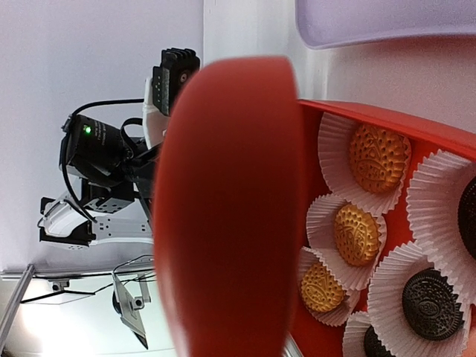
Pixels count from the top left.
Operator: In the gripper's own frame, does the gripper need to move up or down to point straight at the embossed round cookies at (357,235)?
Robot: down
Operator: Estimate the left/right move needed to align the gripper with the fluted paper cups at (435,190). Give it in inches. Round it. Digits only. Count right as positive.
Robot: +4
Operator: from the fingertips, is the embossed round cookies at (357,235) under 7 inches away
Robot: yes
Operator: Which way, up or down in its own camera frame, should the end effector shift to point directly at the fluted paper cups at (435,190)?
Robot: up
